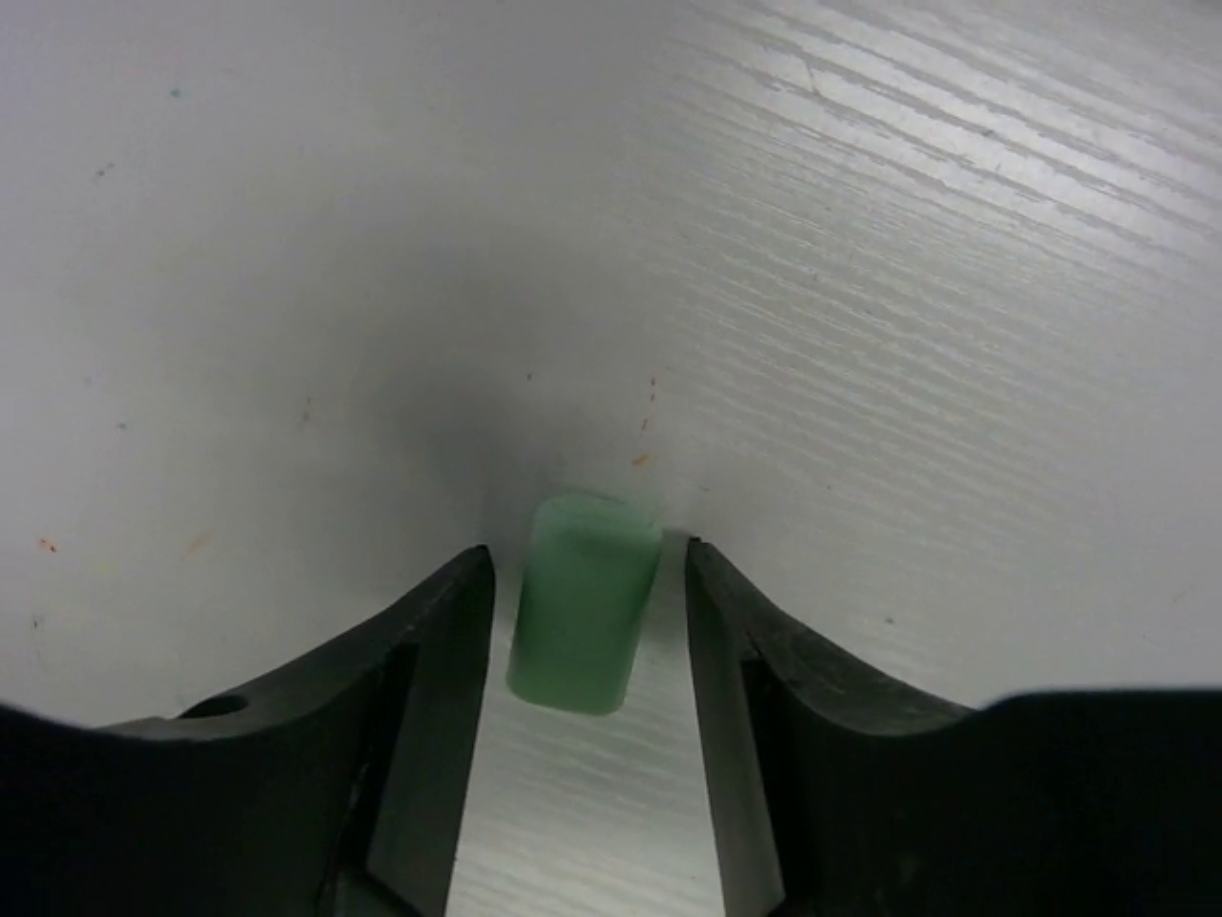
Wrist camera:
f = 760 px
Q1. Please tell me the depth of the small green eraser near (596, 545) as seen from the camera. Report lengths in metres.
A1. Close to 0.136 metres.

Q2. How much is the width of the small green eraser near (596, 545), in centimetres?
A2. About 2.3 centimetres, judging by the image.

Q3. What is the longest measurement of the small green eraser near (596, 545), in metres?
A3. It comes to about 0.041 metres.

